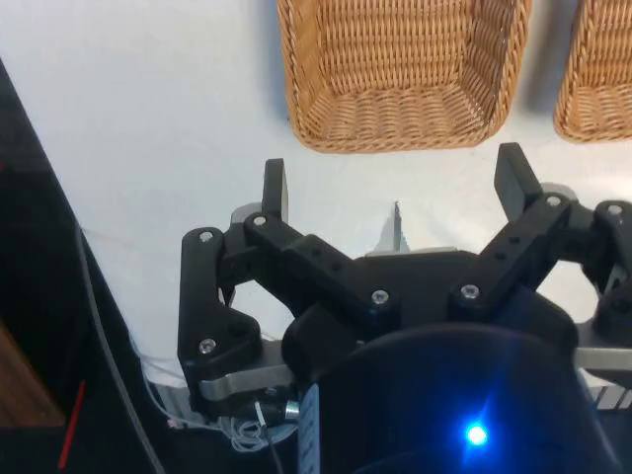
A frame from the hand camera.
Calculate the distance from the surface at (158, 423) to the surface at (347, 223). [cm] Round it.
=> 63
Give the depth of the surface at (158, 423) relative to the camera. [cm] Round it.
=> 112
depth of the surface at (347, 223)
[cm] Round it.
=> 72
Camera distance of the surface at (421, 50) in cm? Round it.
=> 55
